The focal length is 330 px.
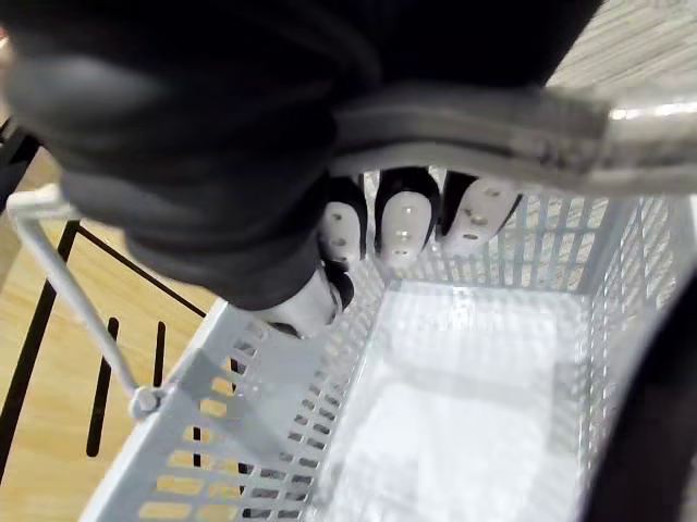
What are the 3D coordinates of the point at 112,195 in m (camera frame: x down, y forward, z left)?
(-0.013, 0.052, 0.036)

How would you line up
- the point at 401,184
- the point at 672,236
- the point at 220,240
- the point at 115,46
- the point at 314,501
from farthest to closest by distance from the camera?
the point at 314,501 > the point at 672,236 > the point at 401,184 > the point at 220,240 > the point at 115,46

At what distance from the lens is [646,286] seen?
170 mm

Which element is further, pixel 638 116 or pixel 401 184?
pixel 401 184

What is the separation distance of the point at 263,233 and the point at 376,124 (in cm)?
2.9

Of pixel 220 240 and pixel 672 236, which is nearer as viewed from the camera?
pixel 220 240

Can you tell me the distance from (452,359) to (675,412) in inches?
6.97

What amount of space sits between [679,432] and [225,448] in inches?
9.30

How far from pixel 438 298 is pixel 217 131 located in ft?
1.13

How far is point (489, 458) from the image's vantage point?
26.6cm

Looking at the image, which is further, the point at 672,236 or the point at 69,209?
the point at 672,236

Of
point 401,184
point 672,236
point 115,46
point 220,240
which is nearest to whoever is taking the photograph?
point 115,46

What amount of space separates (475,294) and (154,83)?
1.158ft

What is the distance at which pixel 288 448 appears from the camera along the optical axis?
0.26m

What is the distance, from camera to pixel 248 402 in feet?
0.70

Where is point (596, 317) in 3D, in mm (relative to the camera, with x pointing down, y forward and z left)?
(37, 279, -218)

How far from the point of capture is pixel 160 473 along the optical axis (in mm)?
154

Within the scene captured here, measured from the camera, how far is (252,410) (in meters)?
0.22

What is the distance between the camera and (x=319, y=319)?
0.328 feet

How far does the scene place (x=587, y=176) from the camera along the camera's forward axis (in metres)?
0.06

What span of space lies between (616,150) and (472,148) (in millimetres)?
23

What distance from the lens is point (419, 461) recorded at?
0.28 m

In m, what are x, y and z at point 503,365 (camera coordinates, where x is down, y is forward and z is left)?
(0.084, 0.301, -0.150)
